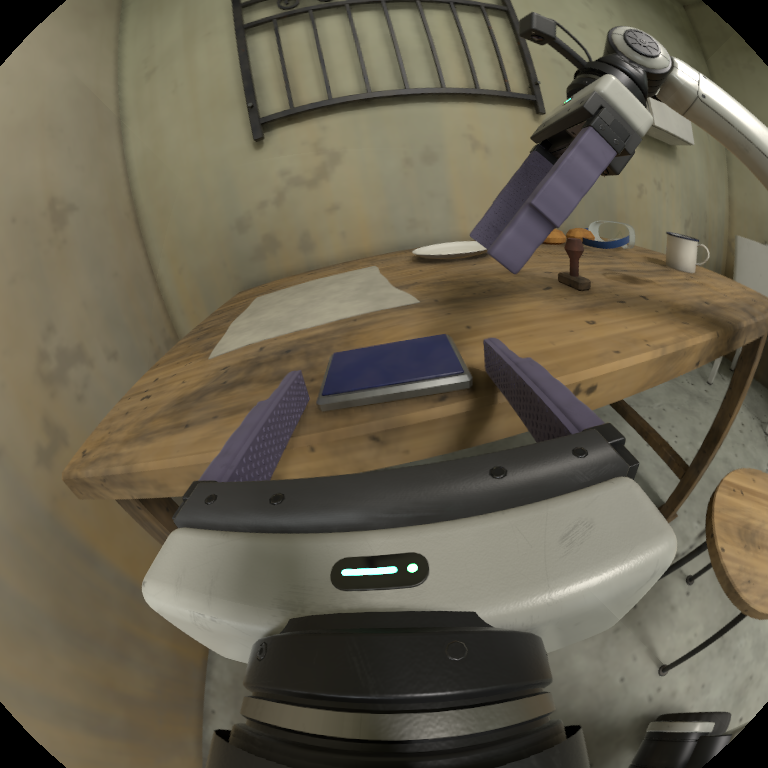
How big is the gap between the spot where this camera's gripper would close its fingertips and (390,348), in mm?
45

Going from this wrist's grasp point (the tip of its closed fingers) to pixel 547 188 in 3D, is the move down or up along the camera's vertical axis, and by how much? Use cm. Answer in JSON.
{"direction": "up", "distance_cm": 10.8}

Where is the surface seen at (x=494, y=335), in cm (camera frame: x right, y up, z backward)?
(10.3, 4.5, -26.6)

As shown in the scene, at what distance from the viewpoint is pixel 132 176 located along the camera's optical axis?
1.908 ft

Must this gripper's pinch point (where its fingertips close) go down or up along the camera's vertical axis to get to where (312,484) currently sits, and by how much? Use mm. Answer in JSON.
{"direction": "down", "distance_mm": 38}

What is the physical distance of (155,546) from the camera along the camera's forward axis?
0.564 metres

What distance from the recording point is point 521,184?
0.746ft

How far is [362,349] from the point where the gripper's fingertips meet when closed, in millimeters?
58

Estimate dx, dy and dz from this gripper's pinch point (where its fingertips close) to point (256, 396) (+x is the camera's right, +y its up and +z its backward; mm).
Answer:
(-120, -21, -44)

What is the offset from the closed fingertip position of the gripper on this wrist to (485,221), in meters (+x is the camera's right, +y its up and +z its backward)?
(0.095, 0.152, -0.049)

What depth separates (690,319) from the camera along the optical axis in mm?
224

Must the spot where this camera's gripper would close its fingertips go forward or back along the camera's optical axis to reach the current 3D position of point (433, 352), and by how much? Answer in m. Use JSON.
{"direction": "forward", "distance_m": 0.020}

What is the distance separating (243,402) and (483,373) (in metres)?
0.203

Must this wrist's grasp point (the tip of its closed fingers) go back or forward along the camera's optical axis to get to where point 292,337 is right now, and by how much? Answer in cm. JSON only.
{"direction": "forward", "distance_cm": 15.5}

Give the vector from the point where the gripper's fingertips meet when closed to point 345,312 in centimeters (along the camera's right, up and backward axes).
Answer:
(-5.9, 8.8, -19.2)

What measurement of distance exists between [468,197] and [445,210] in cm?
9.1

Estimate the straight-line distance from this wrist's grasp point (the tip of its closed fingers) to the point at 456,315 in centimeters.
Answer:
15.2

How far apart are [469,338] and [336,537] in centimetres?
24.1

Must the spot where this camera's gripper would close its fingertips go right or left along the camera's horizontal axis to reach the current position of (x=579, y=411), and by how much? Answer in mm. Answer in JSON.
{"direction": "right", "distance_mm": 69}

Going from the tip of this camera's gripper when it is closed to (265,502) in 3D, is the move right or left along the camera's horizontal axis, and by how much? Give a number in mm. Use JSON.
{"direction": "left", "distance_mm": 39}
